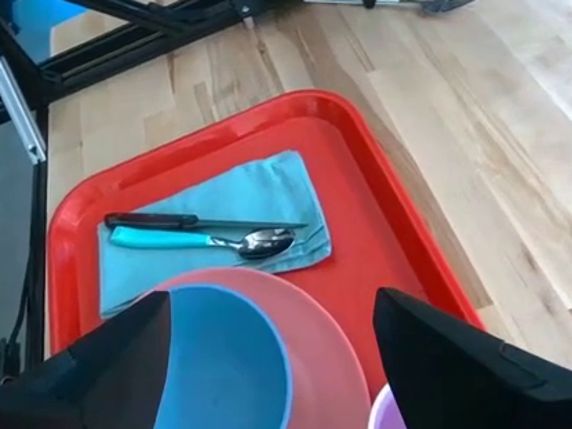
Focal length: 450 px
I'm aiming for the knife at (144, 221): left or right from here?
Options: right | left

left

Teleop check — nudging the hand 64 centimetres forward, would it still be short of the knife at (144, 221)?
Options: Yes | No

No

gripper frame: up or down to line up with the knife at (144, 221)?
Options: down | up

down

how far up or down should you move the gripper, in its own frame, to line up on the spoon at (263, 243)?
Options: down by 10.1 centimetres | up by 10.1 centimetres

down by 10.1 centimetres

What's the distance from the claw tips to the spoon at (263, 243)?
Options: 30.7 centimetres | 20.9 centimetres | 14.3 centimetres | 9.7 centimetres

30.7 centimetres

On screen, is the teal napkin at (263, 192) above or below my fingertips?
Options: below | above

above

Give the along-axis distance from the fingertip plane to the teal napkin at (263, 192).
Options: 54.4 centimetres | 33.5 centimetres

33.5 centimetres

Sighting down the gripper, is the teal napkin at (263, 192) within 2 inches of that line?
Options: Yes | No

No

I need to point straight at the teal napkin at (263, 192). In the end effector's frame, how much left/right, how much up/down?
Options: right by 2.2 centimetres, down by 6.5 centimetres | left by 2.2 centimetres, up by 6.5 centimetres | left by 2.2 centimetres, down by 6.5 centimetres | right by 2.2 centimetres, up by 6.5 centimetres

right by 2.2 centimetres, down by 6.5 centimetres

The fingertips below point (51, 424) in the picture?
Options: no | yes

no

